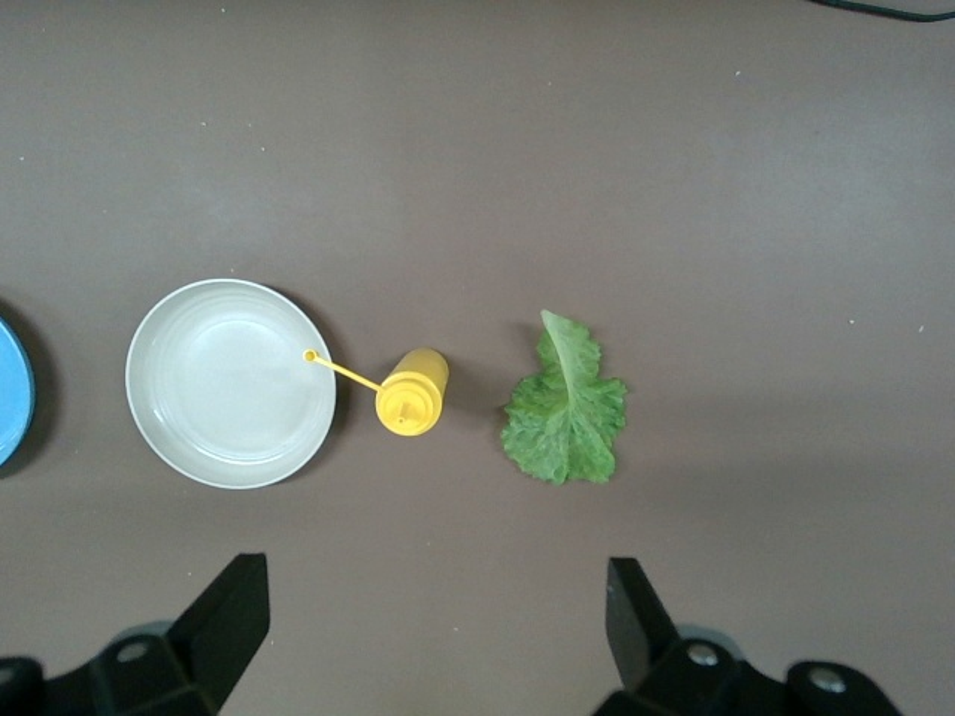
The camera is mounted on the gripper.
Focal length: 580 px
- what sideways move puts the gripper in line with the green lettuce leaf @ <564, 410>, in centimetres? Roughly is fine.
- 9 cm right.
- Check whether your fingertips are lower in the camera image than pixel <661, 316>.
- Yes.
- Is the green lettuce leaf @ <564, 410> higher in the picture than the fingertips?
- Yes.
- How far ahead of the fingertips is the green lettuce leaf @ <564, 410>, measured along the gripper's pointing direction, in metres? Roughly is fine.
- Approximately 0.36 m.
